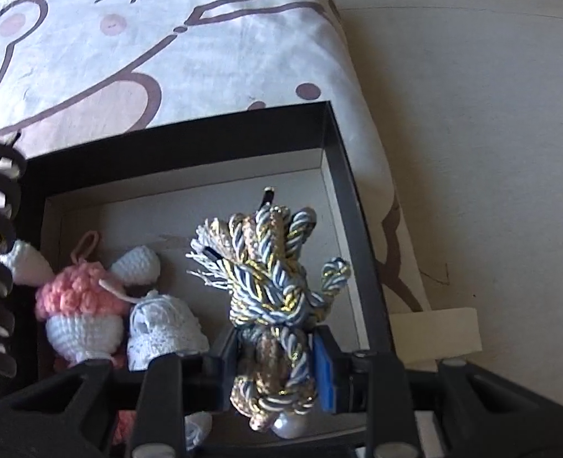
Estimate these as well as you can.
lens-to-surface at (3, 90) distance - 34.9cm.
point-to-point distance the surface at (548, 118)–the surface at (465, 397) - 62.5cm.
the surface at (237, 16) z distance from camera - 36.4cm.
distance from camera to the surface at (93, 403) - 6.9cm.
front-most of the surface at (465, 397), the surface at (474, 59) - The surface at (465, 397).
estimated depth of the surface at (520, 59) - 57.8cm.
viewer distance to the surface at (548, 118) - 52.5cm.
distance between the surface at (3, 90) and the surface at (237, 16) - 26.1cm.
